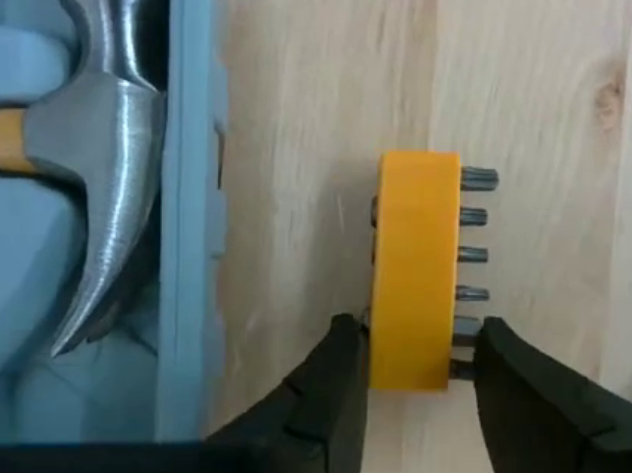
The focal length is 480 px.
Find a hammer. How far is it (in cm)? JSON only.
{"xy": [83, 138], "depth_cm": 8.7}
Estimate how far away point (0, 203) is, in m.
0.089
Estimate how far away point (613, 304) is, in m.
0.115
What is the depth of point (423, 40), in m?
0.111
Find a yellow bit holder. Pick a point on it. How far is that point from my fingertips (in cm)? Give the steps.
Where the fingertips would meet: at (433, 342), depth ≈ 10.9 cm
Yellow bit holder: at (420, 175), depth ≈ 9.8 cm
Ahead = object depth − fingertip depth = 9.8 − 10.9 = -1.1 cm
Right of the fingertips ≈ -0.4 cm
Down from the fingertips ≈ -3.6 cm
Straight-line distance = √(ahead² + right² + down²) = √((-1.1)² + (-0.4)² + (-3.6)²) = 3.8 cm
